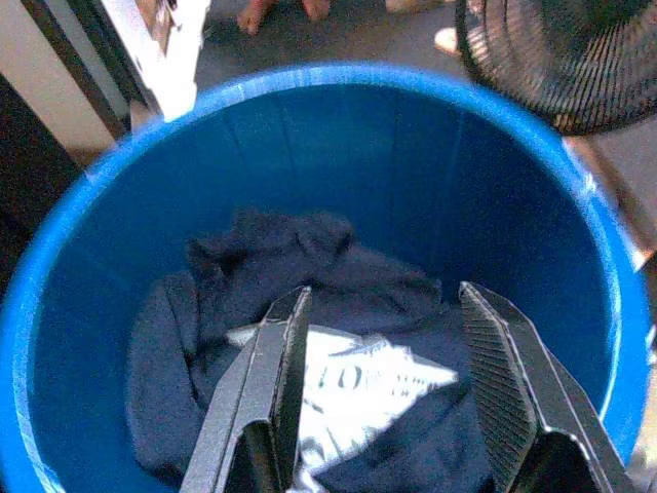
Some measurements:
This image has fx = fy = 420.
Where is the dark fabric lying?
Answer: Inside the blue tub
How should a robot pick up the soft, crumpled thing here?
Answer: Pinch a raised fold and lift
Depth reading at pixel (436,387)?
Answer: 0.291 m
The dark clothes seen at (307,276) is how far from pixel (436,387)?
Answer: 0.136 m
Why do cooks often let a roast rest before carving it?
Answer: Resting helps the meat hold on to its juices when it is sliced.
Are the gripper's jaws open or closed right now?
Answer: The gripper is open, with a clear gap between its two jaws.
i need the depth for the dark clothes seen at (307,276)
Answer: 0.359 m
